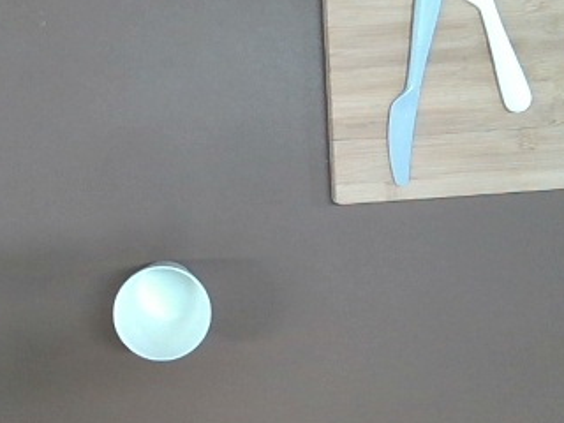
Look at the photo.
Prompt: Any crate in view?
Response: no

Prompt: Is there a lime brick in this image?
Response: no

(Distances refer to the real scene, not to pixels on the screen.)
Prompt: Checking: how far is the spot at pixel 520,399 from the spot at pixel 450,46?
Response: Around 326 mm.

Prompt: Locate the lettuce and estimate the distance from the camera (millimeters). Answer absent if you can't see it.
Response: absent

